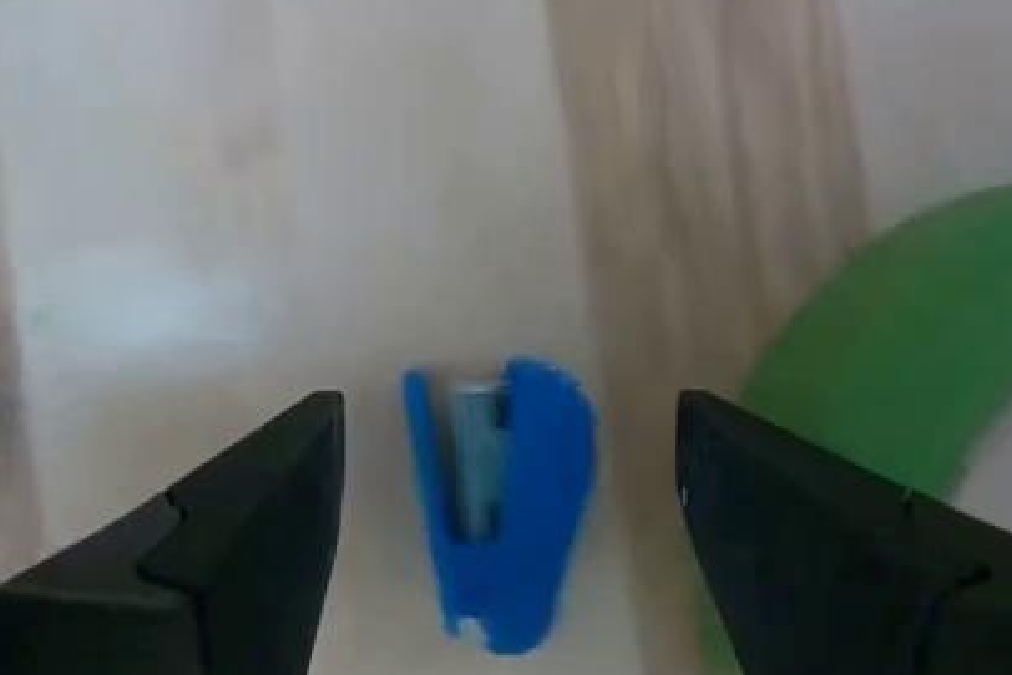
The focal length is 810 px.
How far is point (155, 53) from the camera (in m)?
0.124
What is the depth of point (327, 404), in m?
0.100
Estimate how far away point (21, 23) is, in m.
0.123
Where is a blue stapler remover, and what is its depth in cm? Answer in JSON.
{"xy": [504, 462], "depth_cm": 11.2}
